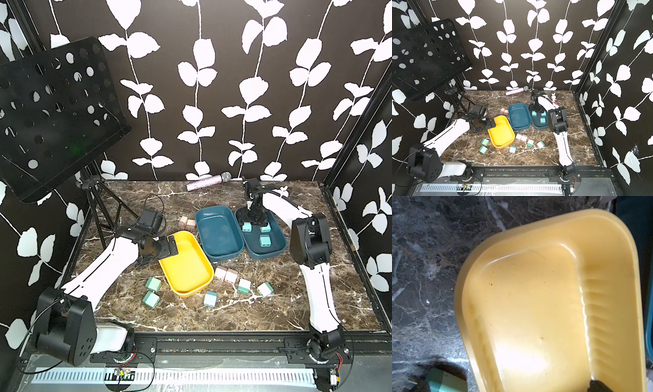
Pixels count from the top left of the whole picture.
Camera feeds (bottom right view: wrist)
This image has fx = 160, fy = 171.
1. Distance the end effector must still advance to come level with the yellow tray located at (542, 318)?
10.6 cm
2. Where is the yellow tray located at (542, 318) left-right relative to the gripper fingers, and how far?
right 4.3 cm
